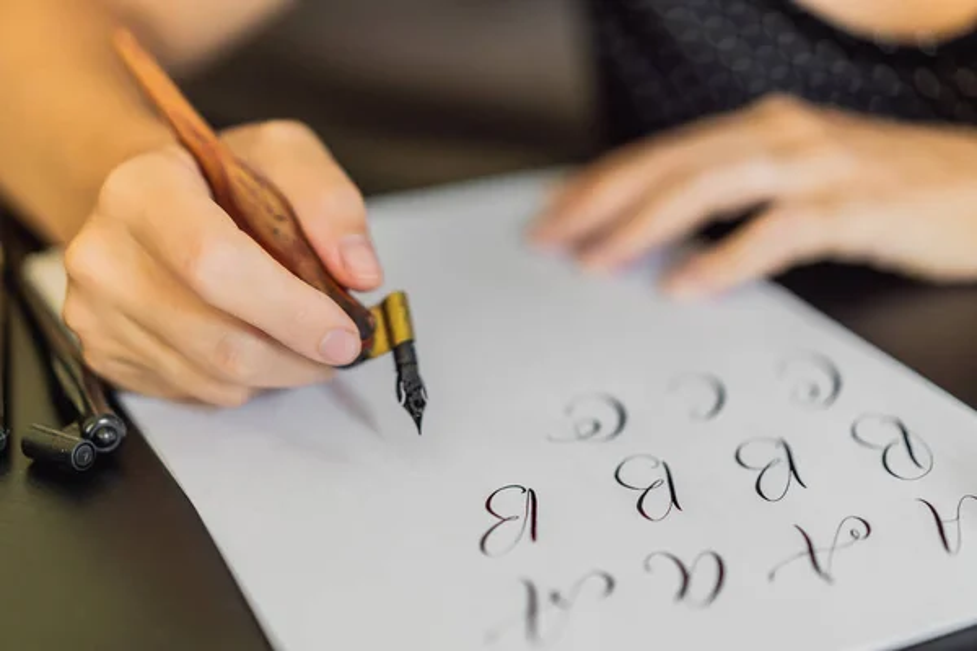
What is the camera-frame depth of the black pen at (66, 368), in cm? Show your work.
Opposite edges: (14, 269), (120, 445)
True size parallel to the image plane ≈ 7.5 cm
Size in the image = sqrt((120 - 14)^2 + (445 - 269)^2) = 205 px
Focal length ≈ 1080 px
Depth = focal length * true size / size in the image = 1080 * 7.5 / 205 = 39.5 cm
